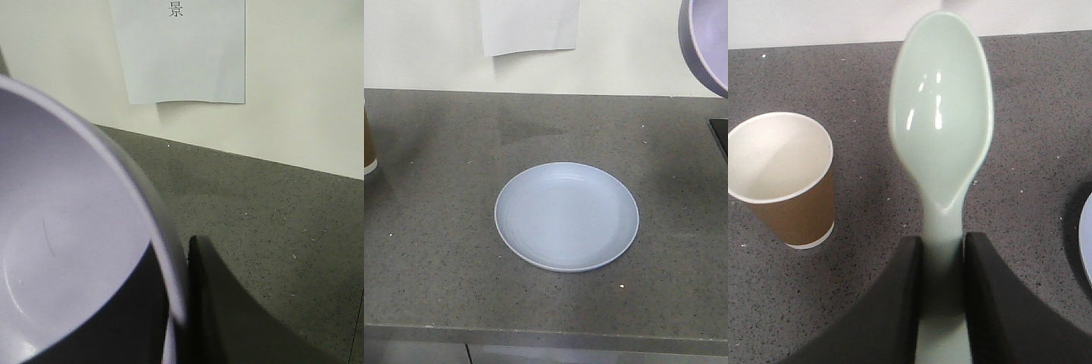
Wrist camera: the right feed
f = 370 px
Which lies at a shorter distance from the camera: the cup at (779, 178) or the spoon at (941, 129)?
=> the spoon
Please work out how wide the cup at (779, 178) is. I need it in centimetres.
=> 11.7 cm
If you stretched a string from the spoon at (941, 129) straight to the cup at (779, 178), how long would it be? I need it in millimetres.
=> 276 mm
